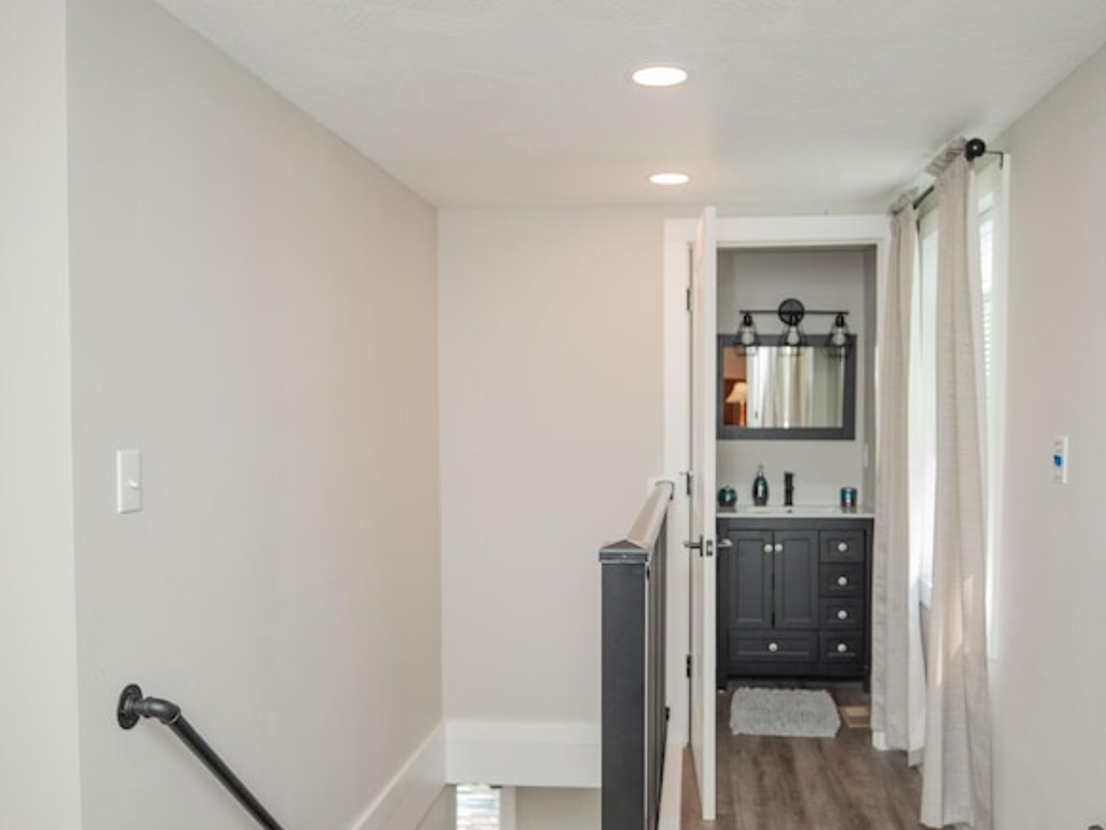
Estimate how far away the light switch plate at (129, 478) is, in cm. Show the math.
Opposite edges: (129, 449), (128, 514)
Real span ~ 13.5 cm
Apparent span = sqrt((129 - 128)**2 + (514 - 449)**2) = 65 px
Focal length ~ 1030 px
Distance = focal length * real span / apparent span = 1030 * 13.5 / 65 = 213.9 cm
